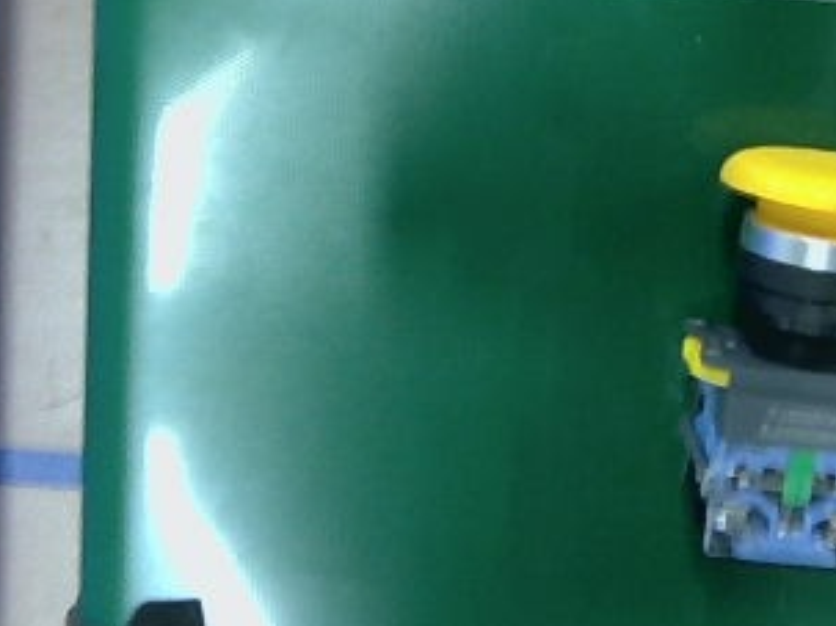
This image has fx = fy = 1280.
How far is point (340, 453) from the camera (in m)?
0.271
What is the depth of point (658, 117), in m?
0.263
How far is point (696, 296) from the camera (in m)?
0.269
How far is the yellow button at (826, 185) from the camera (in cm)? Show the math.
Actual size ~ 1.8 cm
Opposite edges: (819, 236), (832, 152)
Size in the image = sqrt((832 - 819)**2 + (236 - 152)**2) = 85 px
Distance = focal length * actual size / size in the image = 1280 * 1.8 / 85 = 27.1 cm
